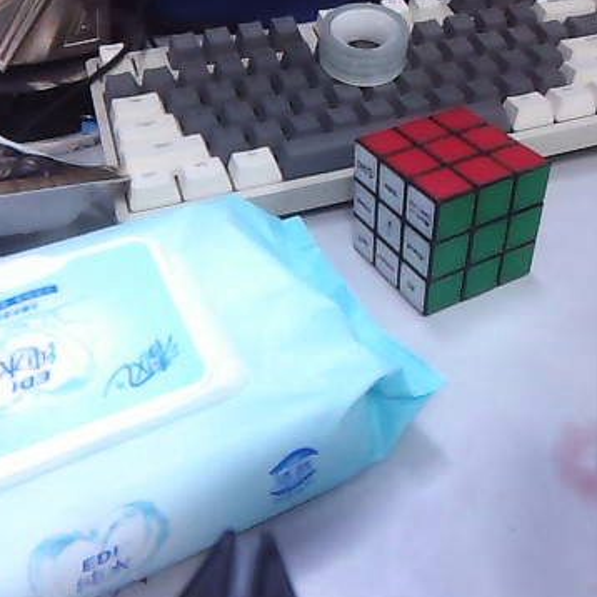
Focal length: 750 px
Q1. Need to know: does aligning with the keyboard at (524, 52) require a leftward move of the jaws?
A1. no

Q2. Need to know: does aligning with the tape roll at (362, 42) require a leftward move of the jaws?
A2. no

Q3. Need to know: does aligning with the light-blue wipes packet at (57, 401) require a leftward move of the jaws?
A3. yes

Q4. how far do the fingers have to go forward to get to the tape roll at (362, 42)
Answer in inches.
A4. 13.7 inches

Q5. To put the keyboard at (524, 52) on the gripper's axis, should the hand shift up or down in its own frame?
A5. down

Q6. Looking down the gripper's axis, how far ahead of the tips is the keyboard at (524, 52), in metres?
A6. 0.348 metres

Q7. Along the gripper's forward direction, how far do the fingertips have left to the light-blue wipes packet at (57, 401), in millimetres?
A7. 94 millimetres

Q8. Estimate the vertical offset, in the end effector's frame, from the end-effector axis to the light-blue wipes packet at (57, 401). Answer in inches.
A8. down: 2.4 inches

